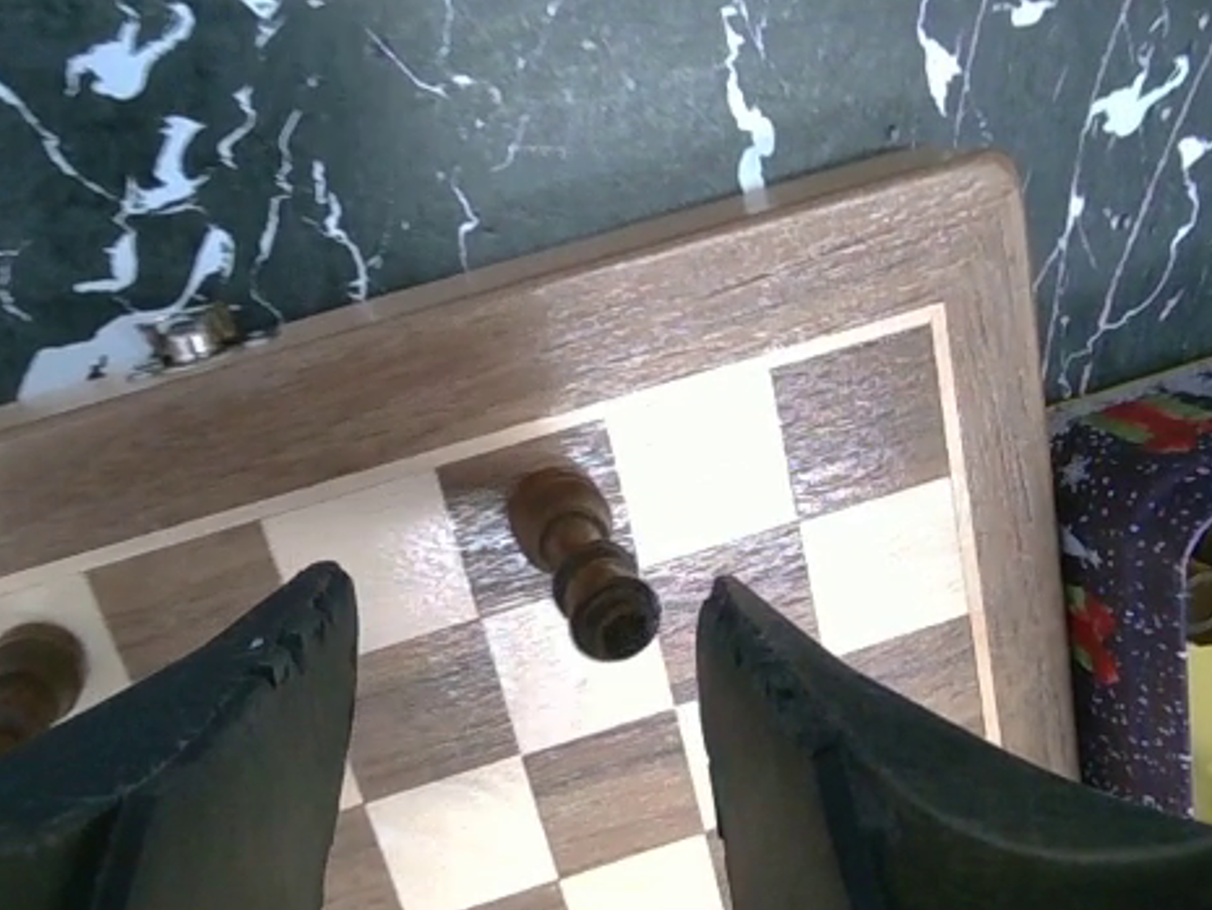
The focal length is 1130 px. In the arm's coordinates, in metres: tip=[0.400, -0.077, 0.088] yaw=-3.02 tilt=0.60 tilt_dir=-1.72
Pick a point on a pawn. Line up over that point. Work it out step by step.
Pawn: pixel (556, 507)
Where the gripper would land: (474, 479)
Offset right in the picture ≈ 0.010 m
Offset up in the picture ≈ 0.001 m
Picture right, in the arm's axes = (cos(yaw), sin(yaw)) = (cos(-3.02), sin(-3.02)) = (-0.993, -0.121)
Picture up, in the arm's axes = (-sin(yaw), cos(yaw)) = (0.121, -0.993)
Move = offset right × picture right + offset up × picture up = 0.010 × (-0.993, -0.121) + 0.001 × (0.121, -0.993) = (-0.010, -0.002) m
New position = tip + move = (0.400, -0.077) + (-0.010, -0.002) = (0.390, -0.079) m
Distance to move = √((-0.010)² + (-0.002)²) = 0.010 m
Lined up before moving (within 0.02 m)? 0.010 < 0.02, so yes
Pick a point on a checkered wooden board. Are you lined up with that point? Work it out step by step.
Checkered wooden board: pixel (525, 906)
Where the gripper would land: (474, 479)
Offset right in the picture ≈ 0.009 m
Offset up in the picture ≈ -0.090 m
Picture right, in the arm's axes = (cos(yaw), sin(yaw)) = (cos(-3.02), sin(-3.02)) = (-0.993, -0.121)
Picture up, in the arm's axes = (-sin(yaw), cos(yaw)) = (0.121, -0.993)
Move = offset right × picture right + offset up × picture up = 0.009 × (-0.993, -0.121) + (-0.090) × (0.121, -0.993) = (-0.020, 0.088) m
New position = tip + move = (0.400, -0.077) + (-0.020, 0.088) = (0.380, 0.011) m
Distance to move = √((-0.020)² + 0.088²) = 0.090 m
Lined up (within 0.02 m)? 0.090 ≥ 0.02, so no
